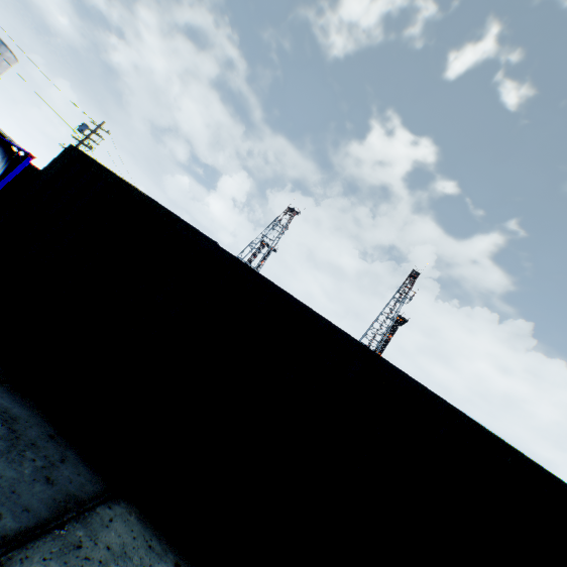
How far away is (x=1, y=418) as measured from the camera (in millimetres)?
3398

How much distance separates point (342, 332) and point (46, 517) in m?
3.38

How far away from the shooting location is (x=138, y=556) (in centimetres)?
300

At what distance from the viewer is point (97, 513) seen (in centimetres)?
313

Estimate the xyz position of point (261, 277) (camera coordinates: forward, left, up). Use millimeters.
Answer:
(4478, 294, 76)

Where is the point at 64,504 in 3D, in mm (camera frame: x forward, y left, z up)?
(2944, 1991, -2014)

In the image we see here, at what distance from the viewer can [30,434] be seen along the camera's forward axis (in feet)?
11.4

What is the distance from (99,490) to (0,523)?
1.12 metres

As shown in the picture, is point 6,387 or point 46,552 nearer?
point 46,552

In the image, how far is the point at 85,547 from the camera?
8.86 feet

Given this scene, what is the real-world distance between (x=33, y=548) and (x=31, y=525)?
0.70 ft

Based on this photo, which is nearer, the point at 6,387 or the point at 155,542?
the point at 155,542

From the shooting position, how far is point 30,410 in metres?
3.86

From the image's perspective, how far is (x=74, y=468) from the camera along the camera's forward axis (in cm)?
347

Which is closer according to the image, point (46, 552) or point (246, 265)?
point (46, 552)

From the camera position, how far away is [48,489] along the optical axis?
2980mm

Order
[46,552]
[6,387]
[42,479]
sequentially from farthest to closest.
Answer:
[6,387], [42,479], [46,552]

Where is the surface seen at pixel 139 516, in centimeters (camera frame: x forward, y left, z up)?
(350, 155, -252)

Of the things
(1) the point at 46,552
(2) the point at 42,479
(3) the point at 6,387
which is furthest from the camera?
(3) the point at 6,387

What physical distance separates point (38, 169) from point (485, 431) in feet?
67.1

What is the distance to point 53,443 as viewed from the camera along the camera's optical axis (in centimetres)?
361

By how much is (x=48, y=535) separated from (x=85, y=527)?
0.37 m

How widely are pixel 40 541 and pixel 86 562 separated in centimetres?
39
